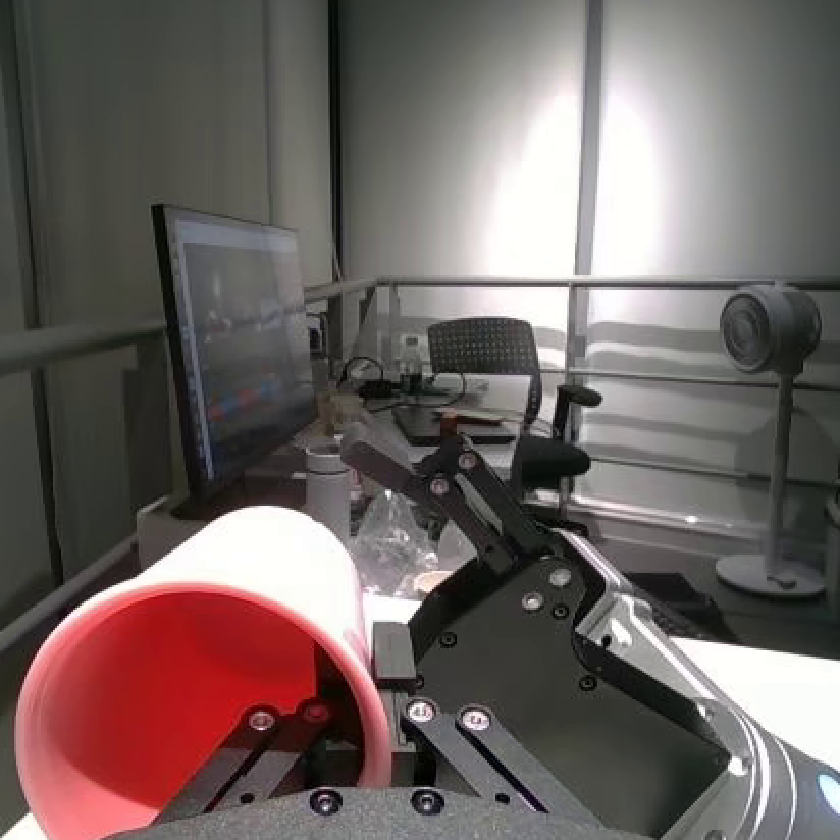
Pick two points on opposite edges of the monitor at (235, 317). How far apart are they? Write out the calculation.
Actual size: about 37.2 cm
Edges: (223, 216), (254, 463)
Apparent size = sqrt((254 - 223)^2 + (463 - 216)^2) = 249 px
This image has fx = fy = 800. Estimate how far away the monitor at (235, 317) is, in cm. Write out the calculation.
Distance = focal length * actual size / apparent size = 800 * 37.2 / 249 = 119.5 cm
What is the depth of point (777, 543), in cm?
263.8
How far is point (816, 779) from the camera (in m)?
0.23
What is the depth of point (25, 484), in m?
1.26
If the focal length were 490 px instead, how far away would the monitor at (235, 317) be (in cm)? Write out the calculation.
Distance = focal length * actual size / apparent size = 490 * 37.2 / 249 = 73.2 cm
